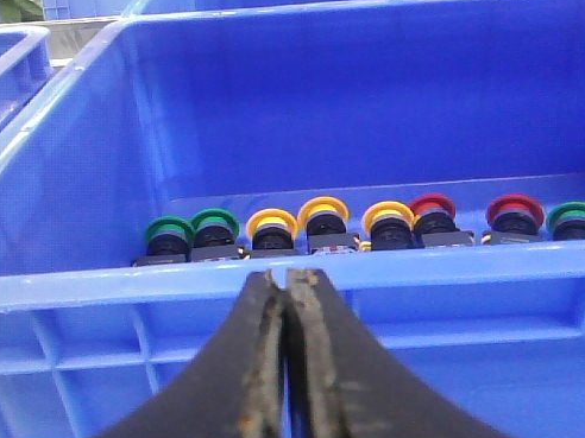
Find the depth of the spot at pixel (494, 96). It's 46 cm away.
Find the depth of the spot at pixel (73, 0). It's 140 cm away.
Find the depth of the spot at pixel (227, 196). It's 51 cm away.
Find the depth of the spot at pixel (197, 397). It's 7 cm away.
